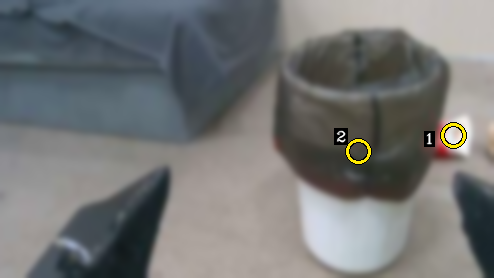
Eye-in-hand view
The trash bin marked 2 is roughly 0.255 meters across.
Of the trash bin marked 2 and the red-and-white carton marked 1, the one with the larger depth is the red-and-white carton.
